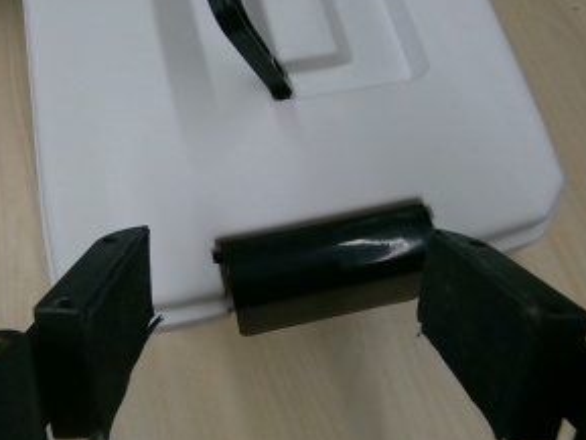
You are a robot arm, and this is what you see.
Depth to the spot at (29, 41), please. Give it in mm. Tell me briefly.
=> That's 149 mm.
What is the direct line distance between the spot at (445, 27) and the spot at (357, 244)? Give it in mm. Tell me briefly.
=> Roughly 92 mm.
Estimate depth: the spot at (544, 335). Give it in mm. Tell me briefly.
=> I'd estimate 71 mm.
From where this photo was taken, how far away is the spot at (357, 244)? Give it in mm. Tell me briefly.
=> It's roughly 140 mm from the lens.
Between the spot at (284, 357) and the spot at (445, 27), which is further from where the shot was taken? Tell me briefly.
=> The spot at (284, 357) is deeper.
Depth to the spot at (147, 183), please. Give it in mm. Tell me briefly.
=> I'd estimate 137 mm.
